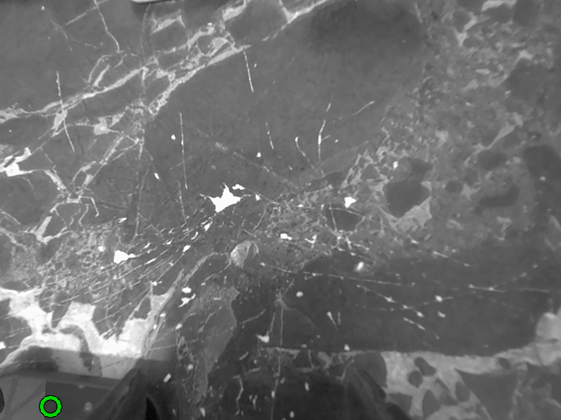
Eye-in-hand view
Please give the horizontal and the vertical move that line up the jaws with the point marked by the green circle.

Left by 7.3 cm and down by 1.5 cm.

